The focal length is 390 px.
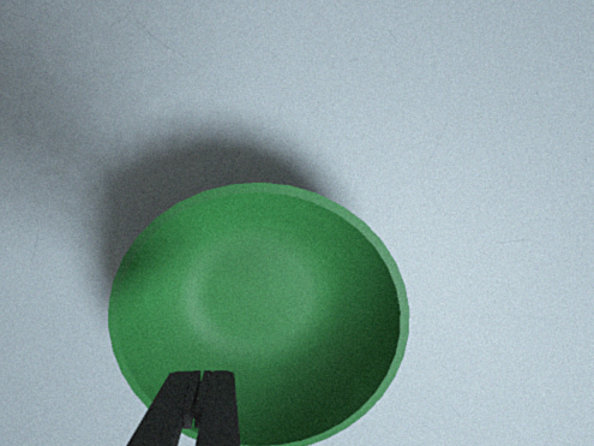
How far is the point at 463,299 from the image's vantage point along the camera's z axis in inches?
6.62

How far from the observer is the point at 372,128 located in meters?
0.145

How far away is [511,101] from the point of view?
14.6 centimetres

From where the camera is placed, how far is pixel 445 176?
152 mm

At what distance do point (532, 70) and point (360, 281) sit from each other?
96 mm

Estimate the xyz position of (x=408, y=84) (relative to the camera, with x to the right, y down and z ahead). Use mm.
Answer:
(40, -50, 142)

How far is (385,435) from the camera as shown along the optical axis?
0.186 m

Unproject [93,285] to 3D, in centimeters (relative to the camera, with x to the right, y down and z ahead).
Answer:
(-8.3, 2.5, 15.6)

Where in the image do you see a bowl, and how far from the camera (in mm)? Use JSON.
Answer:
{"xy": [263, 309], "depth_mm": 159}

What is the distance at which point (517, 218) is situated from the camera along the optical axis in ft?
0.523

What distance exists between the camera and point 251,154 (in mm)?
145

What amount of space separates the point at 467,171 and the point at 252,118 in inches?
3.27

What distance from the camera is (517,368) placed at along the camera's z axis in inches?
7.07

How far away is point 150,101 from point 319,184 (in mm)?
69
